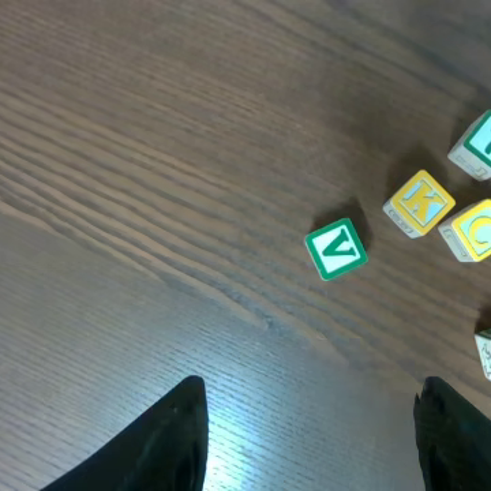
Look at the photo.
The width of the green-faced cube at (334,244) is 1.2 inches.
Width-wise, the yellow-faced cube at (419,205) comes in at 1.3 inches.
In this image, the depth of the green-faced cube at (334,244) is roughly 10.6 inches.
